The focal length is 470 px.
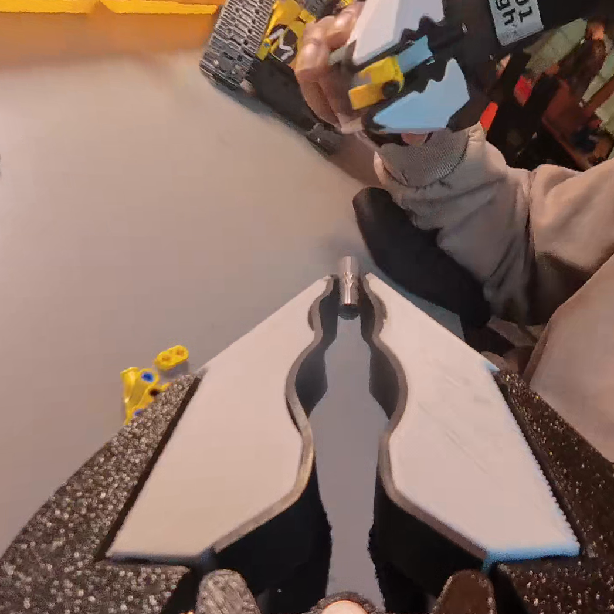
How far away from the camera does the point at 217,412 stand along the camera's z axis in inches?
3.46

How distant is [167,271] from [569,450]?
0.728 ft

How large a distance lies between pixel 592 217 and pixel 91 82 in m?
0.393

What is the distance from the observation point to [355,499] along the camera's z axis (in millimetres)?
224

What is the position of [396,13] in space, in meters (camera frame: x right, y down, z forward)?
(0.040, -0.125, 0.207)

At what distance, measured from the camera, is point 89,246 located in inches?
9.50

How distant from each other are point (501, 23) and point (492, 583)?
32.6cm

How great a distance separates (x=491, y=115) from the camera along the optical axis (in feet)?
7.412

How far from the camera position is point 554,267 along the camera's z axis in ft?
1.354

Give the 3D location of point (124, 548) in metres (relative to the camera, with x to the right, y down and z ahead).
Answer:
(-0.024, 0.033, 0.065)

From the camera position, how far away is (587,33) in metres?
4.701

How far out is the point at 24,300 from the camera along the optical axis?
203 mm

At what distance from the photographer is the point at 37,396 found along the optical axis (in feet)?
0.589

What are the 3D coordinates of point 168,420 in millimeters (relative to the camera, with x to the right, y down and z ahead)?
(-24, 21, 87)

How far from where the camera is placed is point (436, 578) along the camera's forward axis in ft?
0.223
